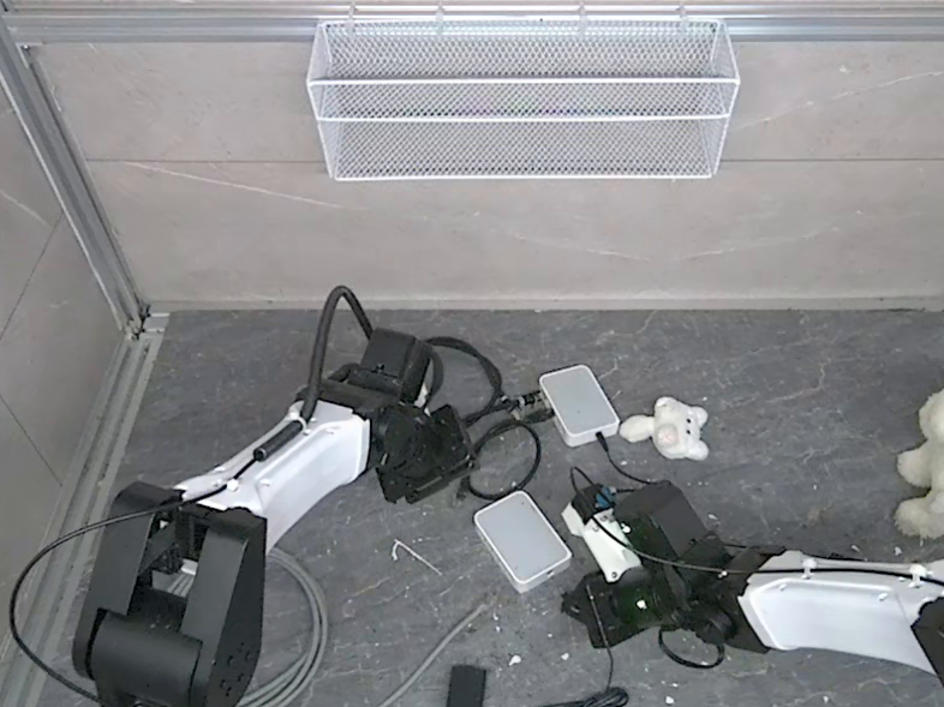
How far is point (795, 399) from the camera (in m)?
1.134
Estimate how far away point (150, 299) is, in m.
1.265
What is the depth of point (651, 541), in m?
0.757
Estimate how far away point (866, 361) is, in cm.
118.2
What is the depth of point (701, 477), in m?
1.055
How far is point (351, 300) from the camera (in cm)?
86.0
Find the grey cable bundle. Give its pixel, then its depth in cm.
(322, 634), 91.0 cm
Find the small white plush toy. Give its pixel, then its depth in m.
(673, 427), 1.054 m
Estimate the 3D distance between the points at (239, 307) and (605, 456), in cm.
56.5
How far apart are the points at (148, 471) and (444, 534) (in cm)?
37.7
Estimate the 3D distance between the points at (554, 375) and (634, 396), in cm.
10.9
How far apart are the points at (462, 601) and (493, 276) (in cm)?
49.0
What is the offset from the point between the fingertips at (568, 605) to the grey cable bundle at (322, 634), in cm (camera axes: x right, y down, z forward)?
-25.7, 2.5, -1.8
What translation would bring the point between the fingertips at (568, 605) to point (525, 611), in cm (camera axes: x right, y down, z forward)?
-4.6, 1.1, 1.8
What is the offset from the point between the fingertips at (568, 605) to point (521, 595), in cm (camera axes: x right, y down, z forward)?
-4.9, -0.4, 2.7
